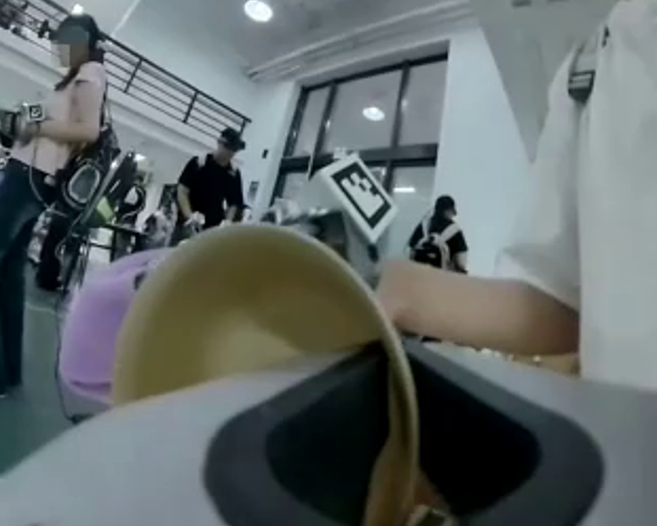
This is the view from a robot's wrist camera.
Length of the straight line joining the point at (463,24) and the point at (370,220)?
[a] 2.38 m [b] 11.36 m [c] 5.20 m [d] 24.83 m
[c] 5.20 m

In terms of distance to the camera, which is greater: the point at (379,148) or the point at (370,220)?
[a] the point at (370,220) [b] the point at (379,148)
[b] the point at (379,148)

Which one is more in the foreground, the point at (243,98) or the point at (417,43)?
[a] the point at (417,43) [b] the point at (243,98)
[a] the point at (417,43)

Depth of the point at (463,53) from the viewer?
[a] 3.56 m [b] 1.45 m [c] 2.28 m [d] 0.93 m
[a] 3.56 m

